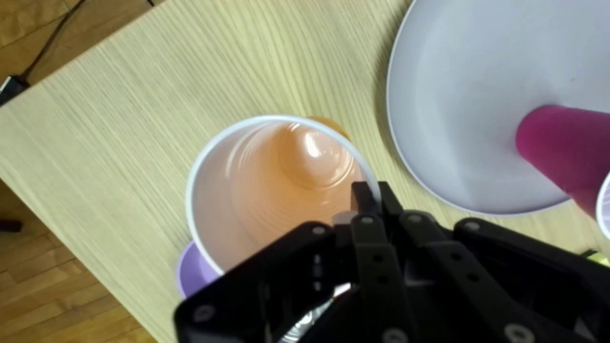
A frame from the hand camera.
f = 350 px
Operator: For this image, determine the depth of the spot at pixel <292, 83>.
Robot: Approx. 31.8 centimeters.
Operator: Which one's further back, the spot at pixel <56, 154> or the spot at pixel <359, 218>?
Robot: The spot at pixel <56, 154>.
Operator: Now determine: the spot at pixel <372, 220> or the spot at pixel <556, 61>, which is farther from the camera?
Robot: The spot at pixel <556, 61>.
Operator: Camera distance of the spot at pixel <31, 105>?
Robot: Approx. 31.5 centimeters.
